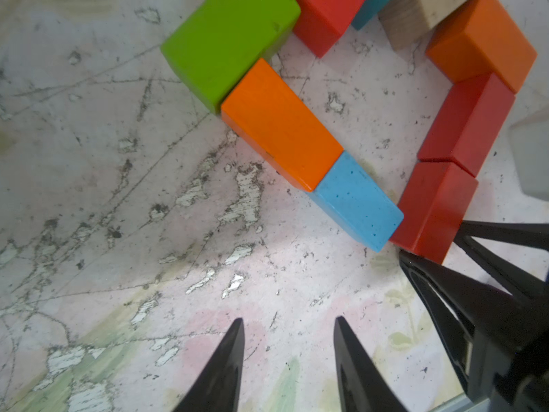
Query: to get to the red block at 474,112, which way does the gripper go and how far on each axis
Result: right: 117 millimeters, up: 69 millimeters, forward: 93 millimeters
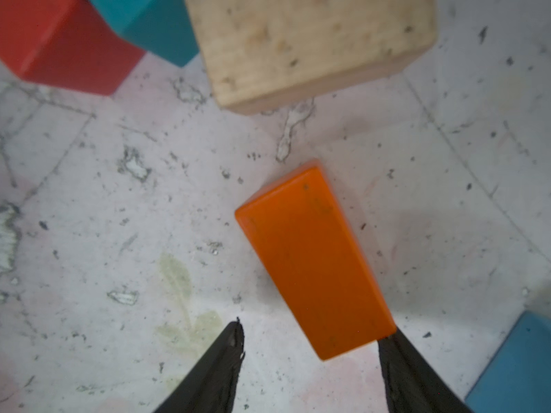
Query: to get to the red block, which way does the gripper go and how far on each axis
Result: left: 69 millimeters, up: 97 millimeters, forward: 10 millimeters
